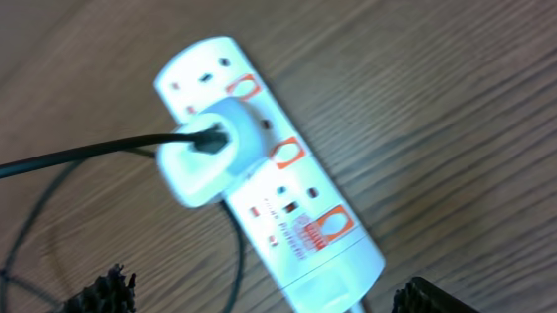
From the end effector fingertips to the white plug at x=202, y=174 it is 0.12 meters.
